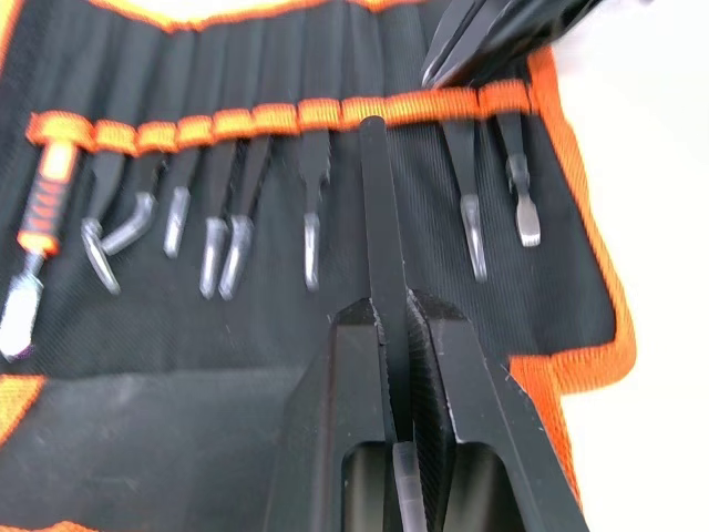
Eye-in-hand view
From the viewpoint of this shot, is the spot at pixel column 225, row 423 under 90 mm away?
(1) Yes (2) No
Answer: 2
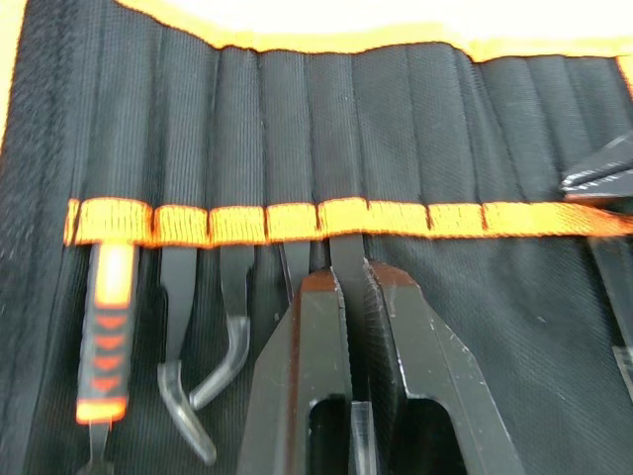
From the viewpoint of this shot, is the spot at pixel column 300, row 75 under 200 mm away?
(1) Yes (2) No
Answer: 1
